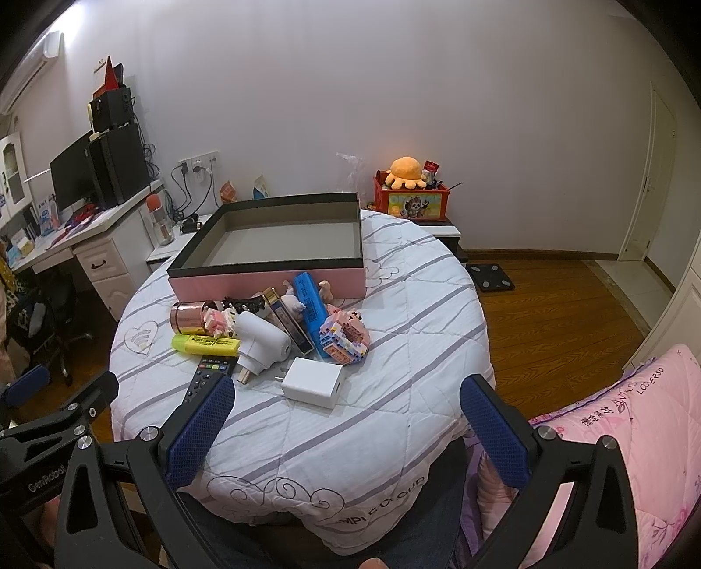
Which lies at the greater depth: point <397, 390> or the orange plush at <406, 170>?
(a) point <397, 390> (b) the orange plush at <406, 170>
b

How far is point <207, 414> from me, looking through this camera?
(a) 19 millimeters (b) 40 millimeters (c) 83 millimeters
c

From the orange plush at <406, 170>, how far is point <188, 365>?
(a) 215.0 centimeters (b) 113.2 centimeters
b

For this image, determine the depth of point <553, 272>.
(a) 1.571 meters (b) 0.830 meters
a

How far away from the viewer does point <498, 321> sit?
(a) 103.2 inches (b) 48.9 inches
b

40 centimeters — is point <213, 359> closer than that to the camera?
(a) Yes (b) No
a

